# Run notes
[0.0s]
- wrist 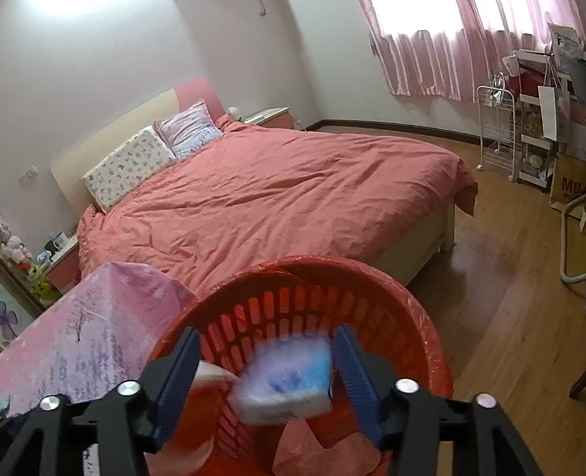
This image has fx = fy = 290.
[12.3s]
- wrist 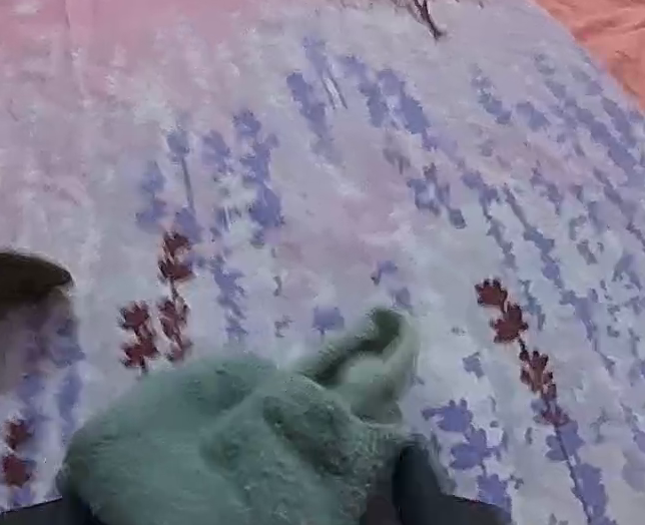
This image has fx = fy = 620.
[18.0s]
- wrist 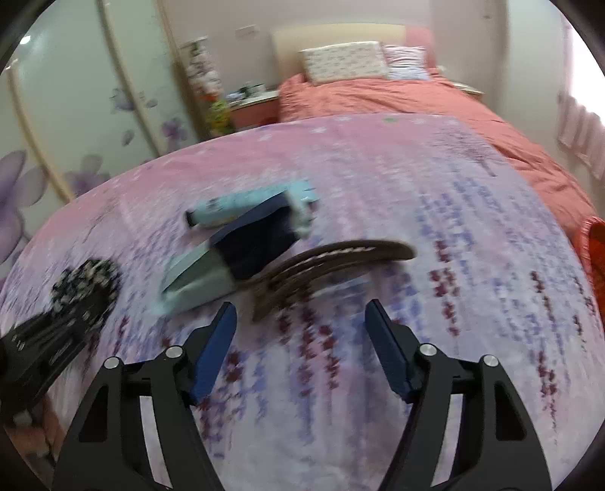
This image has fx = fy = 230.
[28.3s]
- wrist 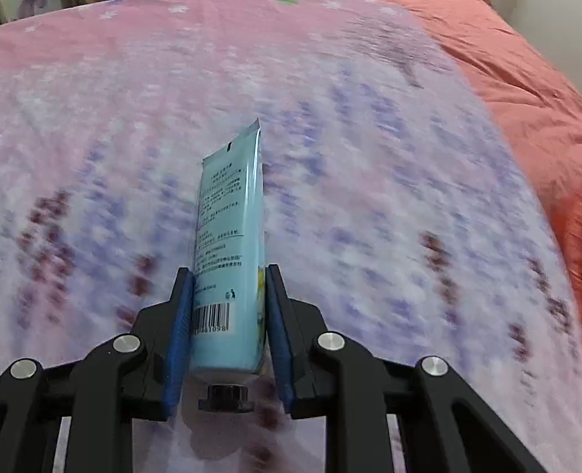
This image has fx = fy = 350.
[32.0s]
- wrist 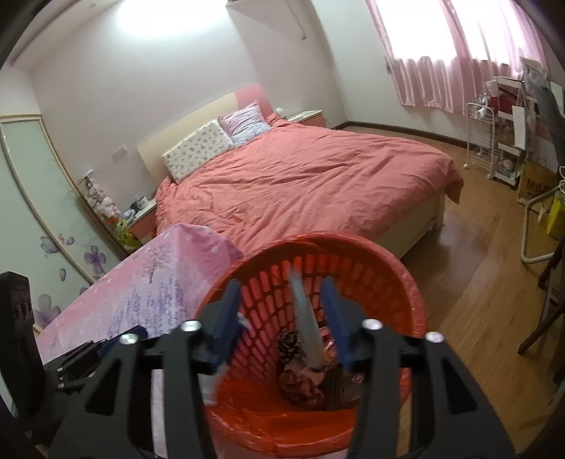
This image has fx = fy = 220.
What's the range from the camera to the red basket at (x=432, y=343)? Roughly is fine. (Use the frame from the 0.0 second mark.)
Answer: 17 centimeters
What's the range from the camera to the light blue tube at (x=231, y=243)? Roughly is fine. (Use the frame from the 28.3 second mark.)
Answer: 12 centimeters
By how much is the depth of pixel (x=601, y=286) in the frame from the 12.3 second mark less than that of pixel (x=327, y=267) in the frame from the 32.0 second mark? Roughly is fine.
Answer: 16 centimeters
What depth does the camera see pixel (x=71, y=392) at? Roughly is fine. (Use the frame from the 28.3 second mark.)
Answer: 6 centimeters
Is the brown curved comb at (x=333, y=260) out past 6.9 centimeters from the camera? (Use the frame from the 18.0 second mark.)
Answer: yes
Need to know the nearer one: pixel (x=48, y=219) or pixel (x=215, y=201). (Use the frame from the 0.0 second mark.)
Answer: pixel (x=215, y=201)
